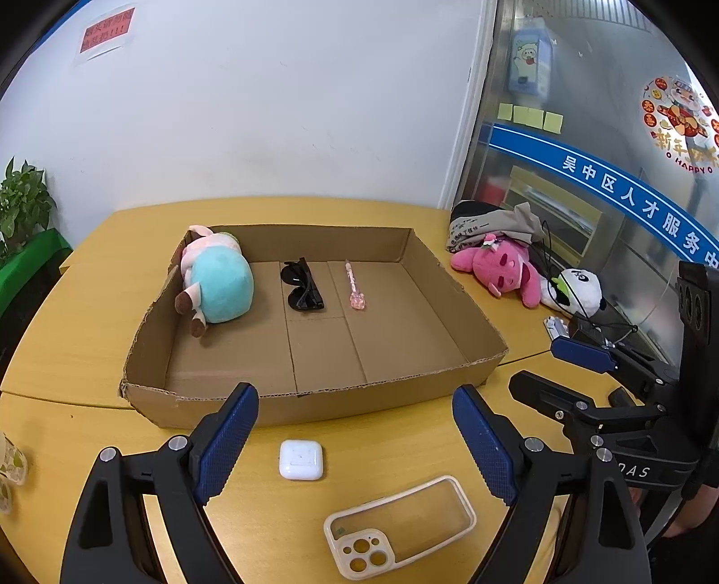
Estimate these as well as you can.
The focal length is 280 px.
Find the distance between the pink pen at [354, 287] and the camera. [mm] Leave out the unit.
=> 475
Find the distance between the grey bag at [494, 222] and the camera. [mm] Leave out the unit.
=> 657
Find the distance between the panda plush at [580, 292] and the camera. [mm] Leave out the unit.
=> 523
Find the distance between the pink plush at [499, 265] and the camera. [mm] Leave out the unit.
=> 550
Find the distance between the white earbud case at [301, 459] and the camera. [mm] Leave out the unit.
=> 224
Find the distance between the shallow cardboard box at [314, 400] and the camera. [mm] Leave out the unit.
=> 231
